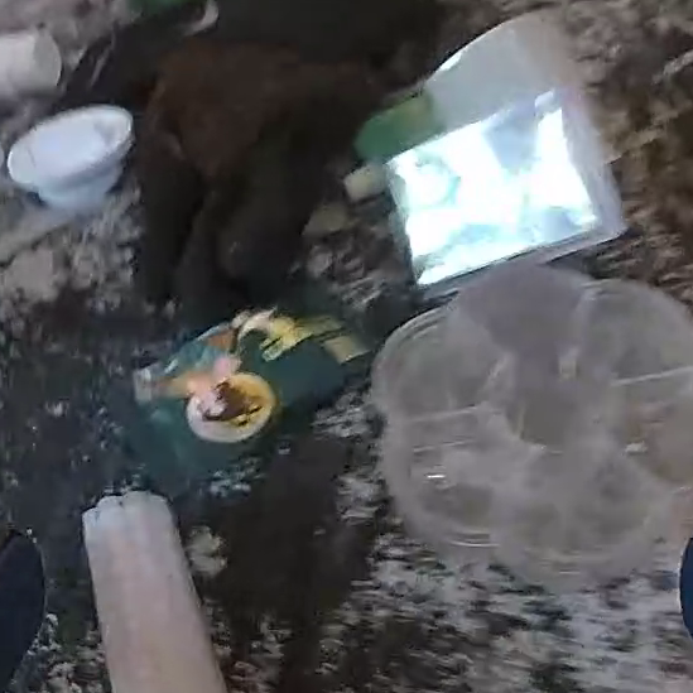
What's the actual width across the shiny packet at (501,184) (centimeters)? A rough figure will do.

8 centimeters.

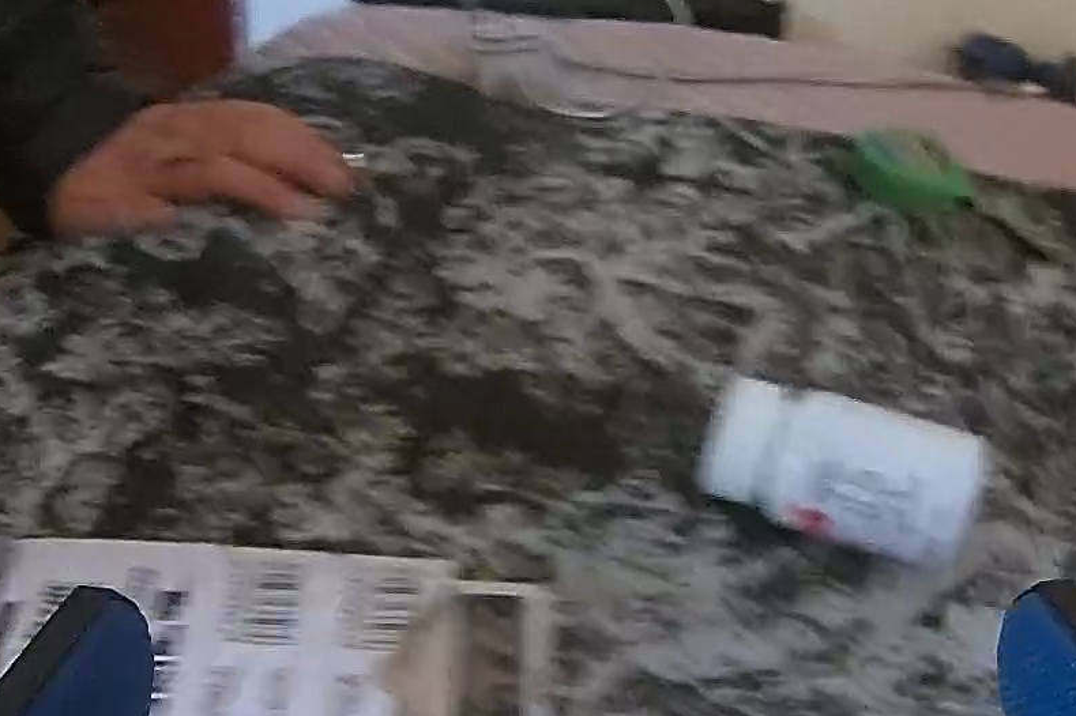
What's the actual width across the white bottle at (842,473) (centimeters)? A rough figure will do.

4 centimeters.

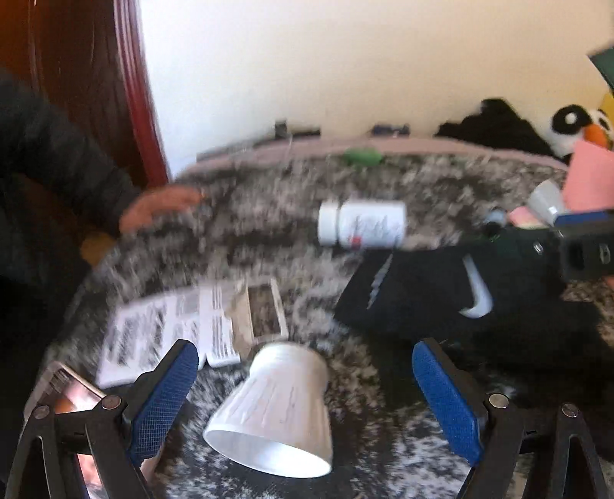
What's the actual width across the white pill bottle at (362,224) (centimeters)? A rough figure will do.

4 centimeters.

